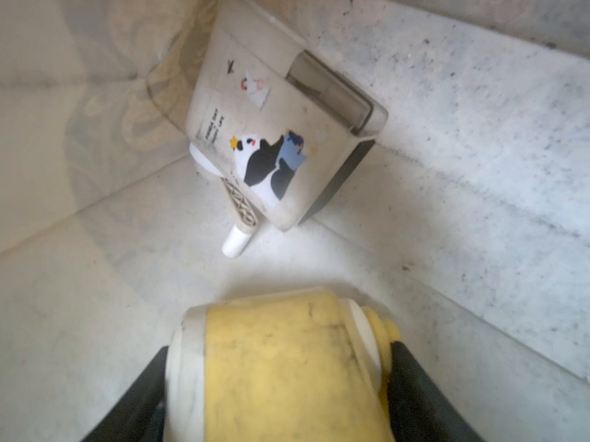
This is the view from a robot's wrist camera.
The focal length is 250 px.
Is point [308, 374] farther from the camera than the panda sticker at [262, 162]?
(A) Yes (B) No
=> B
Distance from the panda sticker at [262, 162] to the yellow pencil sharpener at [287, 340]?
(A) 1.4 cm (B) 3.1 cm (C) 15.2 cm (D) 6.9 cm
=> D
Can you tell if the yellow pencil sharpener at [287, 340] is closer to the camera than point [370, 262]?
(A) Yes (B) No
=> A
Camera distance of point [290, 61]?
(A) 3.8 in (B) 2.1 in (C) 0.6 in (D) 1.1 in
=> A
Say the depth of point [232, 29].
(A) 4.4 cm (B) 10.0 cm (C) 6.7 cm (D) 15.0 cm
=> B
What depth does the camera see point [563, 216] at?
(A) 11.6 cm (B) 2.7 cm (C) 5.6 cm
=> A
